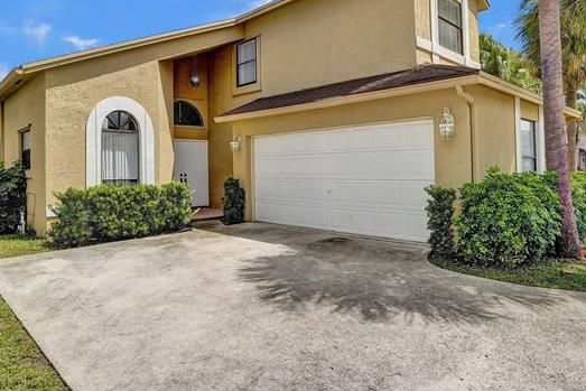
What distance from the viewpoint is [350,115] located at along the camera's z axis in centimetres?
924

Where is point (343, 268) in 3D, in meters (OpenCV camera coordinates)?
(0.83, 1.17, 6.56)

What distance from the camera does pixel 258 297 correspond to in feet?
17.0

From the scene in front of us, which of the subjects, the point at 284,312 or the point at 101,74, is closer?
the point at 284,312

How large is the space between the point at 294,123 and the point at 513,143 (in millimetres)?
5335

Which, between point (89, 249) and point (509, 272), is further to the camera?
point (89, 249)

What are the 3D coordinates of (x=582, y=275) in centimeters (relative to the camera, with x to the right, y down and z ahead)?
(424, 114, 593)

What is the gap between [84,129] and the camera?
383 inches

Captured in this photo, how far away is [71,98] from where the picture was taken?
945 centimetres

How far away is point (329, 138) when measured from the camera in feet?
32.0

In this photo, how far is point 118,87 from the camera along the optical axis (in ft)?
33.6

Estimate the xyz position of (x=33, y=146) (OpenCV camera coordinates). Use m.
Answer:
(-6.74, -1.31, 9.98)

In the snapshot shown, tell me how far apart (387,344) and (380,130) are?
5.86 meters

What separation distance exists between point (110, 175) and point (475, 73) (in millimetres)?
8997

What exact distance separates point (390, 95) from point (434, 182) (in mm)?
1971

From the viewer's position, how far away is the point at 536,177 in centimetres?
677

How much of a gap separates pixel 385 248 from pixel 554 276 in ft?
9.34

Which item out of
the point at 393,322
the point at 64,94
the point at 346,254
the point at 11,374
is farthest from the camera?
the point at 64,94

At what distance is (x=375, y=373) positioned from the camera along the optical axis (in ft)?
10.8

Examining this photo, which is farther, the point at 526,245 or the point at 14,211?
the point at 14,211

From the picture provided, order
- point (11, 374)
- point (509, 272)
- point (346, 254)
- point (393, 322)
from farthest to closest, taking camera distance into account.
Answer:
1. point (346, 254)
2. point (509, 272)
3. point (393, 322)
4. point (11, 374)

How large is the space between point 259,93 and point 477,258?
331 inches

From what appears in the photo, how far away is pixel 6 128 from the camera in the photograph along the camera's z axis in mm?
12676
